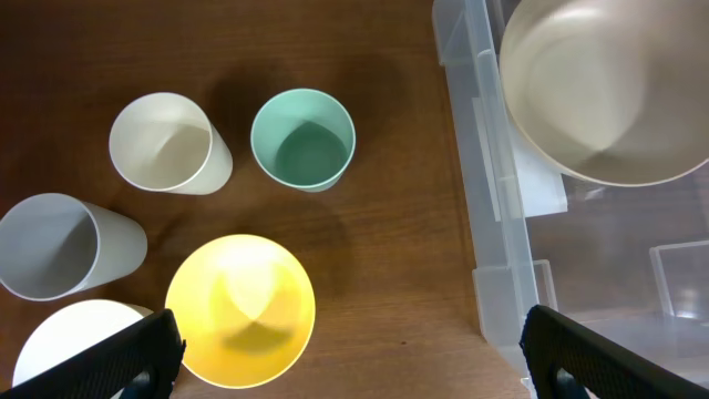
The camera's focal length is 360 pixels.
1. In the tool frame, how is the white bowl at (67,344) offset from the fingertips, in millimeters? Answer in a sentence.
The TCP reaches the white bowl at (67,344) after a tool-frame translation of 241 millimeters to the left, 167 millimeters down and 143 millimeters forward.
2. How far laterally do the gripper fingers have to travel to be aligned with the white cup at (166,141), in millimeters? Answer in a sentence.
The left-right offset of the white cup at (166,141) with respect to the end effector is 170 millimeters to the left.
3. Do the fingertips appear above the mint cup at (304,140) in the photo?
No.
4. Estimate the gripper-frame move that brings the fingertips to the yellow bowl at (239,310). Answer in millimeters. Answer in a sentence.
The TCP reaches the yellow bowl at (239,310) after a tool-frame translation of 106 millimeters to the left, 163 millimeters down and 180 millimeters forward.
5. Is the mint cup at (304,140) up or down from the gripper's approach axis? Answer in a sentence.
For pointing at the mint cup at (304,140), the required vertical shift in gripper coordinates is down.
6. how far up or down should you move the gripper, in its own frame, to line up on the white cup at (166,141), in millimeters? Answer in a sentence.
For the arm to point straight at the white cup at (166,141), its up/down shift in the gripper's frame is 22 millimeters down.
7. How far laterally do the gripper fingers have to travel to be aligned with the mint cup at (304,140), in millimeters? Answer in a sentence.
The left-right offset of the mint cup at (304,140) with respect to the end effector is 50 millimeters to the left.
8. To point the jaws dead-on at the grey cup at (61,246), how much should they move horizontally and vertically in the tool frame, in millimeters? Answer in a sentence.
To center the grey cup at (61,246) on the tool axis, the gripper moves 254 millimeters to the left and 99 millimeters down.
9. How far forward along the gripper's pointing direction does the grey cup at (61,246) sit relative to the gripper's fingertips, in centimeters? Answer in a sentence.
For the fingertips to be even with the grey cup at (61,246), the arm must advance 18.7 centimeters.
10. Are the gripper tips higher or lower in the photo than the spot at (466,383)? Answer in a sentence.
In the photo, the gripper tips appear higher than the spot at (466,383).
